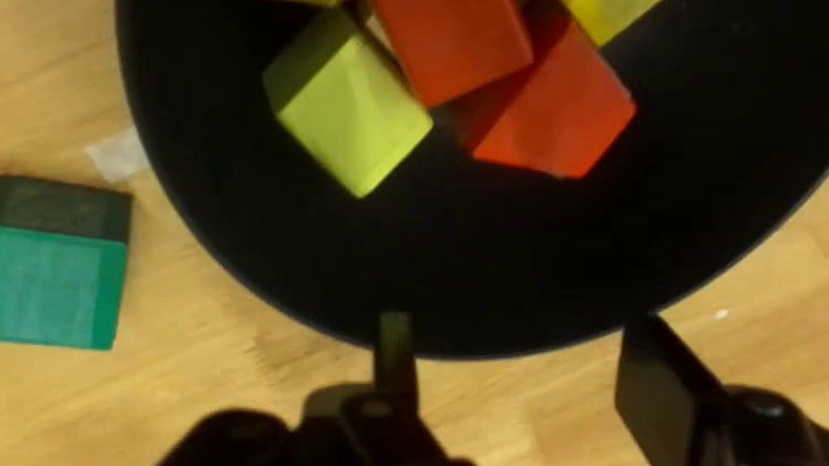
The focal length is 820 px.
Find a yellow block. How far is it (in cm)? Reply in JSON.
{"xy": [348, 109], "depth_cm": 20.1}
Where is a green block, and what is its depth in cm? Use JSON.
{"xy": [56, 224], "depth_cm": 22.0}
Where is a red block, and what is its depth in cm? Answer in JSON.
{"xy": [442, 1], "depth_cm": 18.3}
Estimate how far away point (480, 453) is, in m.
0.347
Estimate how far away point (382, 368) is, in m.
0.141
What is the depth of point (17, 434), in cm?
29.2
